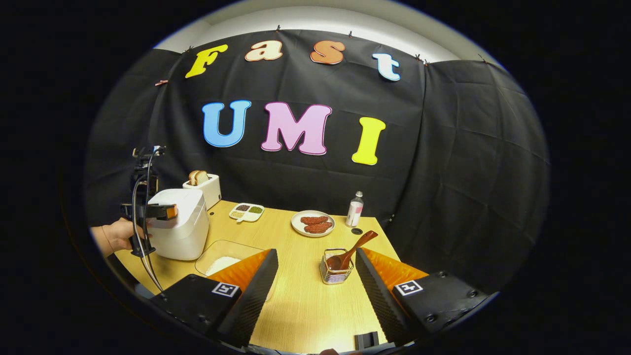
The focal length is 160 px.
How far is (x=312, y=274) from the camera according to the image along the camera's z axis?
398 mm

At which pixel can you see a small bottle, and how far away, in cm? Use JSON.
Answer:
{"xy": [355, 209], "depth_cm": 65.3}

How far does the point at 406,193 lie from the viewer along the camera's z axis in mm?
904

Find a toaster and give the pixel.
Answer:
(204, 190)

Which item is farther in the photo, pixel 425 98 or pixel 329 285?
pixel 425 98

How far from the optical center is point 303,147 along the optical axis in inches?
31.79

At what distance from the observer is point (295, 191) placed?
0.879 metres

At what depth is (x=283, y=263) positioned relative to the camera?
1.418ft

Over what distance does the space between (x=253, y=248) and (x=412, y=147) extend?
1.035m

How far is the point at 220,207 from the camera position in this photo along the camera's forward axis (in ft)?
2.340

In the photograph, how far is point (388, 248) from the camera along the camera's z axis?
527 mm

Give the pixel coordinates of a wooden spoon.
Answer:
(352,249)

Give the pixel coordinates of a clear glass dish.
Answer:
(222,264)

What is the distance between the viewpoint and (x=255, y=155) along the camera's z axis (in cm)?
80.4

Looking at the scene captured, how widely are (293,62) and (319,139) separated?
1.827ft

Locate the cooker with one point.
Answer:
(180, 227)

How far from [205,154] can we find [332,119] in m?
0.777

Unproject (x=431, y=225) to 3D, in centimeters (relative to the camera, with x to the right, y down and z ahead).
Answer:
(65.9, 28.8, 69.1)

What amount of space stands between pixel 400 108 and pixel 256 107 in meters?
0.843

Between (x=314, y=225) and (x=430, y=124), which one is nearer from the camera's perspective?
(x=314, y=225)

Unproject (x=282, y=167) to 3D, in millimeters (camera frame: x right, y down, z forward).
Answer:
(-187, -83, 834)

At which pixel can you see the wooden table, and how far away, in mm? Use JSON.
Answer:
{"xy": [296, 296], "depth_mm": 307}
